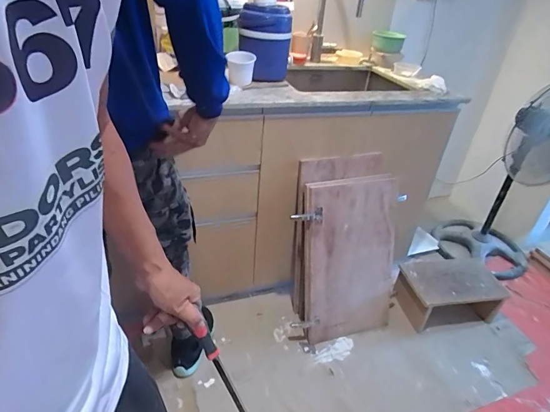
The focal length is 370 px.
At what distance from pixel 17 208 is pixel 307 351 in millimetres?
1318

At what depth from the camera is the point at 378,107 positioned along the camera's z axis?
114.0 centimetres

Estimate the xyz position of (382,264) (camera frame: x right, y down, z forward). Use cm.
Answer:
(40.7, 22.1, 138.4)

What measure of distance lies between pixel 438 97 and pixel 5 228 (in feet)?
4.081

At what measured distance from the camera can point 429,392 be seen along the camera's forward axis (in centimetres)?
124.0

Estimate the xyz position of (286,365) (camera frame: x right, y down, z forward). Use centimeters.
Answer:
(4.2, 58.5, 134.2)

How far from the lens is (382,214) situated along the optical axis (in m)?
1.339

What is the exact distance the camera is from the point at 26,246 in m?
0.231

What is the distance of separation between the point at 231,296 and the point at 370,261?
25.01 inches

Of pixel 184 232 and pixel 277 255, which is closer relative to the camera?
pixel 184 232

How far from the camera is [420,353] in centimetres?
136.8

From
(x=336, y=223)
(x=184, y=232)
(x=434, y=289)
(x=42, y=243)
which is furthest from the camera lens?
(x=434, y=289)

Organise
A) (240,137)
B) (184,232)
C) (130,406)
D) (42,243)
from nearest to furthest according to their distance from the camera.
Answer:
(42,243) < (130,406) < (184,232) < (240,137)

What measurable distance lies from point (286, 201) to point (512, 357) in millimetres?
1001

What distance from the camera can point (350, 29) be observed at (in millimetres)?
1522

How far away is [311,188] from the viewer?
124.9cm

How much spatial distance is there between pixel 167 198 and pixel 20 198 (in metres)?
0.667

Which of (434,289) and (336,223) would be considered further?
(434,289)

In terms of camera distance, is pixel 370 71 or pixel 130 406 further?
pixel 370 71

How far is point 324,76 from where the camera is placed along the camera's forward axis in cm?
156.5

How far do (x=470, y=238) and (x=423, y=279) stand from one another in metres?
0.524

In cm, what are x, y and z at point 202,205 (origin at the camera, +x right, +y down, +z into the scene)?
(-24.9, -0.3, 125.2)

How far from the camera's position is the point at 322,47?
1528 mm
